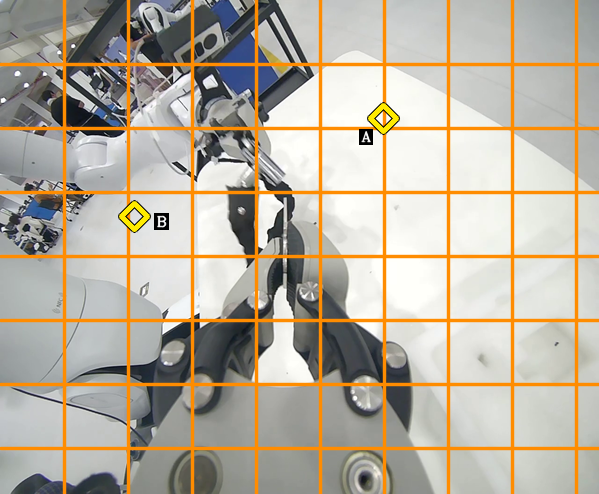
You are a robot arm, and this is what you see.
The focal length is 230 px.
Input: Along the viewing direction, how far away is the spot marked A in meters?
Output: roughly 0.41m
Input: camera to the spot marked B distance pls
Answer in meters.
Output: roughly 2.84m
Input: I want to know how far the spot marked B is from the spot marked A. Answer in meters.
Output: roughly 3.29m
